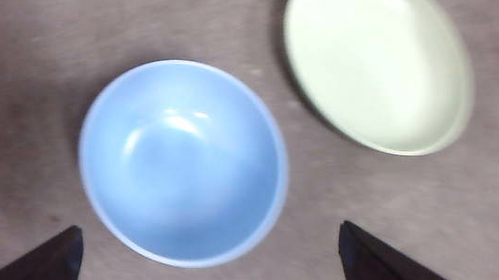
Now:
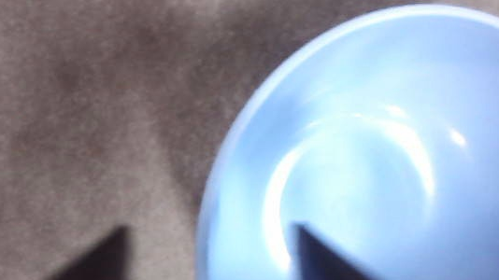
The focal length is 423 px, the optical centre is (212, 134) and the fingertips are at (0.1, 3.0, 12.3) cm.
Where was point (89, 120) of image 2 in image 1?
[28, 133]
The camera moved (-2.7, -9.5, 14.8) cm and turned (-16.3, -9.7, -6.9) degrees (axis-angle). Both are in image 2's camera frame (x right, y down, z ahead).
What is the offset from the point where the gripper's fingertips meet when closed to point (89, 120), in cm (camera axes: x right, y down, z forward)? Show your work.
Match in image 1: (28, 133)
Lens distortion: small
Corrected for the turn = (28, 133) rotated by (16.3, 9.7, 6.9) degrees = (110, -5)
Parallax in y = -5 - 120 = -125 px
Pixels from centre = -5 - 134 = -139 px
Depth = (focal length * move down - pixels from centre * move ahead) / parallax = (423 * (-9.5) - (-139) * 14.8) / (-125) = (-4018.5 - (-2057.2)) / (-125) = -1961.3 / (-125) = 15.7 cm
Right of the camera = (x - centre x) * depth / focal length = (89 - 212) * 15.7 / 423 = -4.6 cm
Down from the camera = (y - centre y) * depth / focal length = (120 - 134) * 15.7 / 423 = -0.5 cm
From the fingertips = (right, down, depth) - fingertips = (-4.6, -0.5, 15.7) - (0.1, 3.0, 12.3) = (-4.7, -3.5, 3.4) cm
Is that point where the fingertips would close? no
